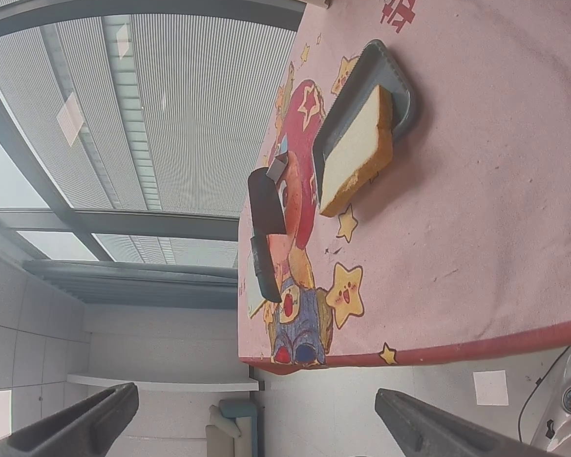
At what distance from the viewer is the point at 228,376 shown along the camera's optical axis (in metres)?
3.529

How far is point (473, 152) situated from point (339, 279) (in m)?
0.173

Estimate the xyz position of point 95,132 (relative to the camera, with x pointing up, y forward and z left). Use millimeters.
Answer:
(504, 1015, 903)

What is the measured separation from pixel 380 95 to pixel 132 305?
4.199 meters

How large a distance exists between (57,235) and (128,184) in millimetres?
1124

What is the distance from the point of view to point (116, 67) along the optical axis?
771mm

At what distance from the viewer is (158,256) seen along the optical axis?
2319 millimetres

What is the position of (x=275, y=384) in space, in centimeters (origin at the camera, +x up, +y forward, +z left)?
(-198.7, 287.4, 9.9)

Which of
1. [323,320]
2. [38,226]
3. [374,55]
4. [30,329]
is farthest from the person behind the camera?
[30,329]

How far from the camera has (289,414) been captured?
223.4 cm

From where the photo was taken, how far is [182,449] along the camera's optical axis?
285.2 cm

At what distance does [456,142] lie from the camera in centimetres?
13.6

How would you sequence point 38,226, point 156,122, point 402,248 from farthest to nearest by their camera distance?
point 38,226 → point 156,122 → point 402,248

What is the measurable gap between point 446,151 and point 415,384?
1.190 m

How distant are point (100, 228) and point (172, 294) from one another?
1.305 meters

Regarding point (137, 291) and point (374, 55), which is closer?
point (374, 55)

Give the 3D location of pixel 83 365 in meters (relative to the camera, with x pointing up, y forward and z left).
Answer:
(-2.076, 2.852, 3.154)

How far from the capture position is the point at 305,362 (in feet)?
1.035

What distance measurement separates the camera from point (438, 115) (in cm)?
15.0

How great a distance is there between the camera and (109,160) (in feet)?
3.924

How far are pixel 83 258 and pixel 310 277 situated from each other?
2.826 metres

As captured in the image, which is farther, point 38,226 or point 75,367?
point 75,367

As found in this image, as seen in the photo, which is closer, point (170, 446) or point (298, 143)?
point (298, 143)
